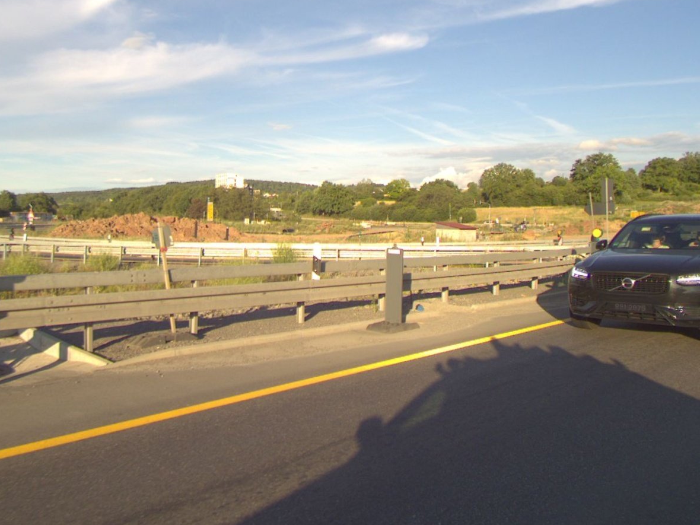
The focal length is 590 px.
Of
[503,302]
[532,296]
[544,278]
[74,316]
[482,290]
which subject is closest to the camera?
[74,316]

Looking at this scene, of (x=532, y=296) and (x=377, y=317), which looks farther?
(x=532, y=296)

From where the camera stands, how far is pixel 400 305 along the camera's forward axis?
435 inches

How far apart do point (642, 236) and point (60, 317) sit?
951 centimetres

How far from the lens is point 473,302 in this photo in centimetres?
1194

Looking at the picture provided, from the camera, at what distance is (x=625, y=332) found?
29.9 ft

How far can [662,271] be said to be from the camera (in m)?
8.56

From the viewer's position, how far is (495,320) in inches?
397

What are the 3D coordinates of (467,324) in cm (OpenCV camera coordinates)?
(177, 90, 959)

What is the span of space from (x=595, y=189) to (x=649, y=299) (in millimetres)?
19650

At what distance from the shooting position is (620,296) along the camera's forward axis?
29.8 ft

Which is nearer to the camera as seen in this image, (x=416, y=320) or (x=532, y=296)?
(x=416, y=320)

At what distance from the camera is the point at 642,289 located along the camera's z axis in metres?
8.64

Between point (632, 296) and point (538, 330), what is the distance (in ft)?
4.18

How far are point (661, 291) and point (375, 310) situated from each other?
4.10 metres

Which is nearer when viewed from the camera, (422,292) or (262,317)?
(262,317)

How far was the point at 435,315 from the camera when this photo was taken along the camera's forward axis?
10.3 m

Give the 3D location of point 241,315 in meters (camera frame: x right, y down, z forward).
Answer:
(-1.81, 0.85, 9.60)

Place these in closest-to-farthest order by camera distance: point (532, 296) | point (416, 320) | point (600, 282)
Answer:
point (600, 282)
point (416, 320)
point (532, 296)

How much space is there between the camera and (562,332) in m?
9.15

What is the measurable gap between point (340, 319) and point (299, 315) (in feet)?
2.10

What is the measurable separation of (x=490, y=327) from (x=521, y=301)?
346 cm

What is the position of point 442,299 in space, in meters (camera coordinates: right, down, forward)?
(1.78, 0.68, 12.19)
